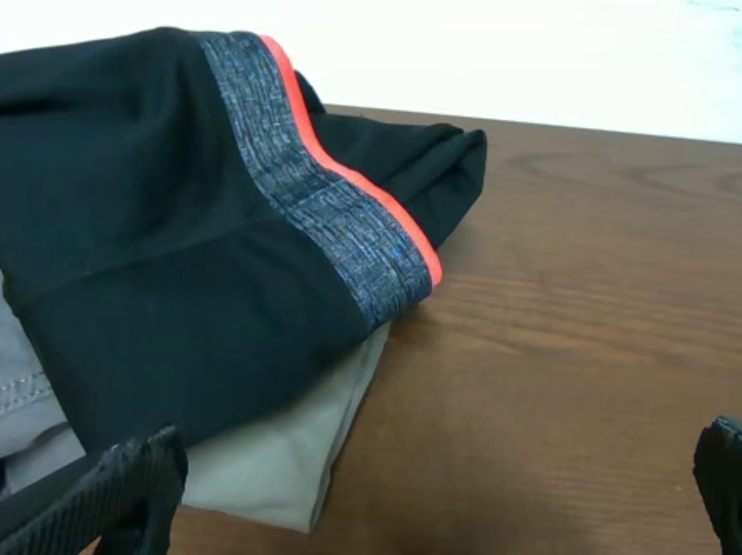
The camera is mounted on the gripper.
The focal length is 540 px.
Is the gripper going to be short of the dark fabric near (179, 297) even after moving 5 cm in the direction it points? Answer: yep
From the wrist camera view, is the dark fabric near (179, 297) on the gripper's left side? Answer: yep
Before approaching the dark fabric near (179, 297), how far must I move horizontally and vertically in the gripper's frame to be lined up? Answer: left: 9.4 cm / down: 2.6 cm
